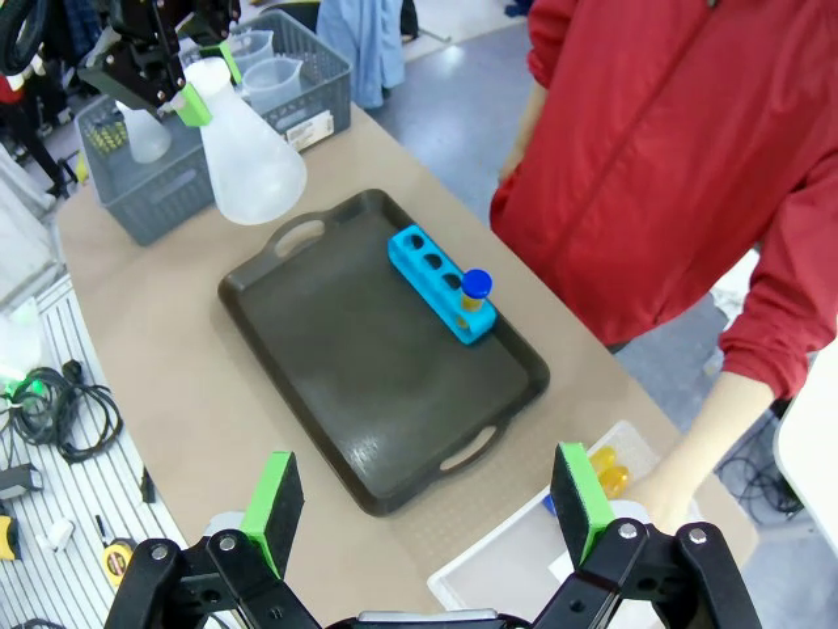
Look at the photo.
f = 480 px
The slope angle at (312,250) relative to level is 0°.
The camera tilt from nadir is 25°.
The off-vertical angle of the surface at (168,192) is 5°.
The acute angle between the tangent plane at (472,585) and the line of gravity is 89°.
